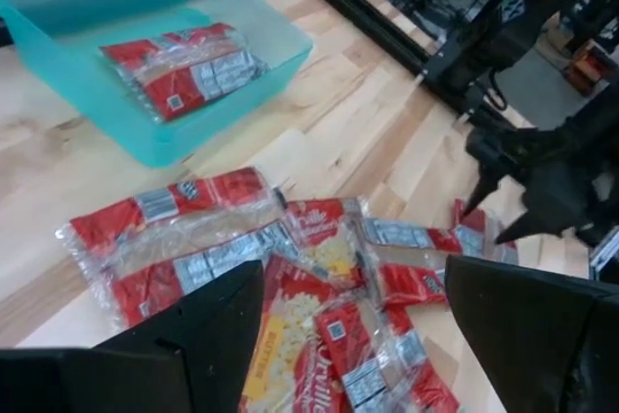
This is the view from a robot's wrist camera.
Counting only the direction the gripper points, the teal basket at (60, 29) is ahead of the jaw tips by 309 mm.
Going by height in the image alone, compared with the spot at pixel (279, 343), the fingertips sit higher.
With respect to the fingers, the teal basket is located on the left.
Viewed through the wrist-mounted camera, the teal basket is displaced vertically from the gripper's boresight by 100 mm up.
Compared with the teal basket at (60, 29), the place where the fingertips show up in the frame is lower.
